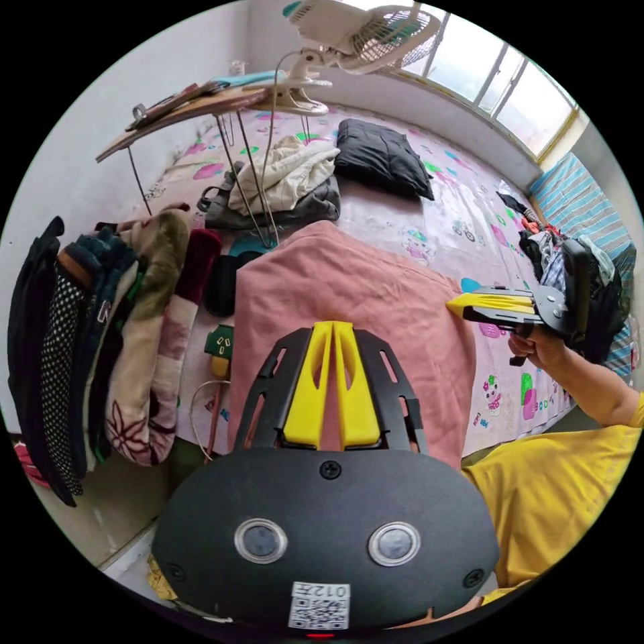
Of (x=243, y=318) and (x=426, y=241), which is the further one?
(x=426, y=241)

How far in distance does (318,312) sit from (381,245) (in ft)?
1.225

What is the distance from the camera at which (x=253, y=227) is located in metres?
0.383

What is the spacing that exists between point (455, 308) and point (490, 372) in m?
0.392

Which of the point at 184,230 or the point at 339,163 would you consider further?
the point at 339,163

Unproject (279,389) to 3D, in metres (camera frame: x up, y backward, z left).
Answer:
(-0.027, -0.077, 0.019)

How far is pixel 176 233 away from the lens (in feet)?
0.789

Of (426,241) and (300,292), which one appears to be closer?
(300,292)

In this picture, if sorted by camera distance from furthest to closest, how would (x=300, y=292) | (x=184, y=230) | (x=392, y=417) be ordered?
(x=184, y=230), (x=300, y=292), (x=392, y=417)

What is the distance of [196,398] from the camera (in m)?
0.307

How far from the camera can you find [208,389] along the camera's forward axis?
1.034ft

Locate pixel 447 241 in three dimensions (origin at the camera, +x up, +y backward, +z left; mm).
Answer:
(268, -483, -388)

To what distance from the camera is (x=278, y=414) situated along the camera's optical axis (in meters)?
0.067

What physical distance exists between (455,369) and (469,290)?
0.411 metres

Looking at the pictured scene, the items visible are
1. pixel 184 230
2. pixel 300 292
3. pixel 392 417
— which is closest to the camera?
pixel 392 417

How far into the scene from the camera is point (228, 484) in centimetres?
3.9

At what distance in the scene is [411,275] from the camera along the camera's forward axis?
19.6 centimetres

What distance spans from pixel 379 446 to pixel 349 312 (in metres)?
0.118

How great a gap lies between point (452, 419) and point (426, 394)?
0.176ft

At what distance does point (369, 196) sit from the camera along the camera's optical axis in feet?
1.595

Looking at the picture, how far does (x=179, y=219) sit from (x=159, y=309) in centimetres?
16.1

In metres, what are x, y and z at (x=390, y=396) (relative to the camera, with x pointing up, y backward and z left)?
(-0.030, -0.075, -0.029)

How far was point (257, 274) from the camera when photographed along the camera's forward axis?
17.5cm
